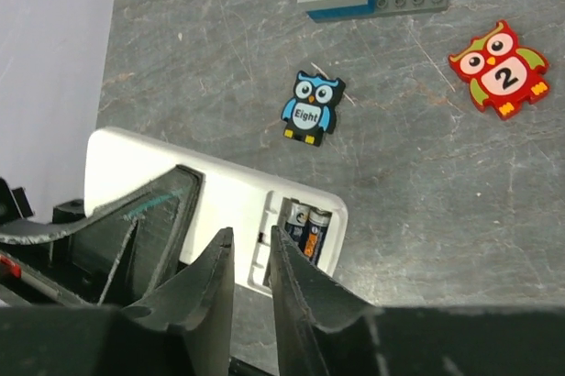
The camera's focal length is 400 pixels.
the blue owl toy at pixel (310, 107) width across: 52 mm
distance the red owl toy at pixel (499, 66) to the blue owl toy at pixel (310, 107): 164 mm
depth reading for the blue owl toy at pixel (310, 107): 398 mm
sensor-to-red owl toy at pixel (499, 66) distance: 314 mm
